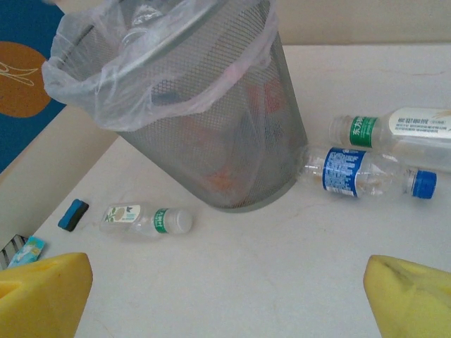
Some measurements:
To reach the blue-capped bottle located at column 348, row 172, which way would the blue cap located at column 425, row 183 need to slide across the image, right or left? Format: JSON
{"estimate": "left"}
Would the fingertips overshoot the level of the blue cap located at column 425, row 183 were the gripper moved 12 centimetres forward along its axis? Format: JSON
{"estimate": false}
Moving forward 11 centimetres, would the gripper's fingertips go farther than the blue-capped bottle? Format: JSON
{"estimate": false}
